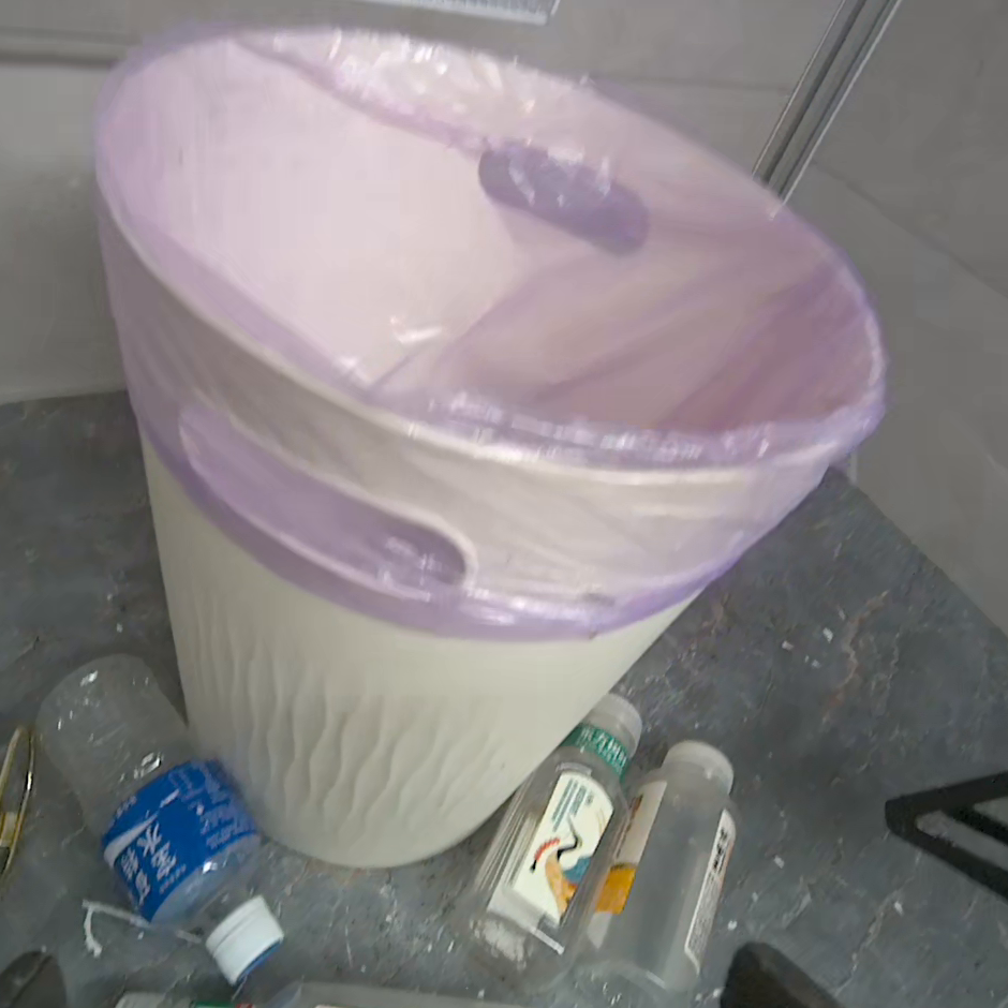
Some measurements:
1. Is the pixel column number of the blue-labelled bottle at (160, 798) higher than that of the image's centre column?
No
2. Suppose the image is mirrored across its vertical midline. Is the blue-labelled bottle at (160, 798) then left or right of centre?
Right
